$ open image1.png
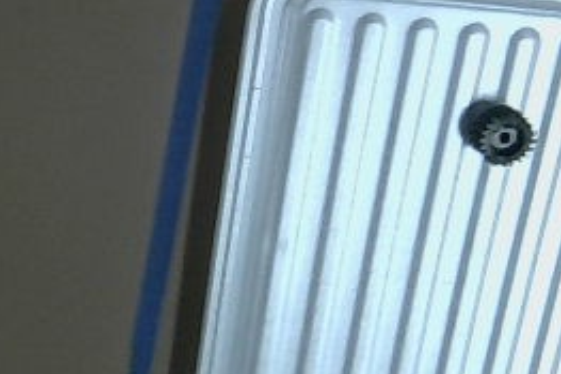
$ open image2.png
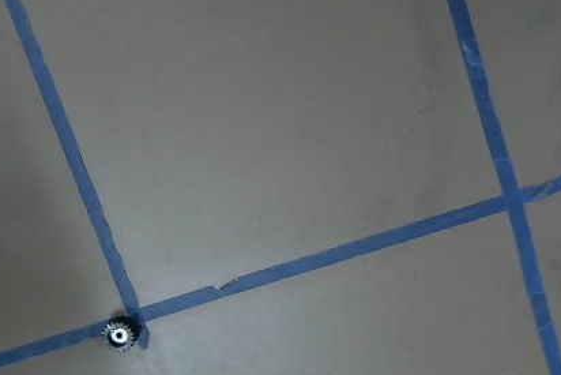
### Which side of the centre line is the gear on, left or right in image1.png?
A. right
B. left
A. right

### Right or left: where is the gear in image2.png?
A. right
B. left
B. left

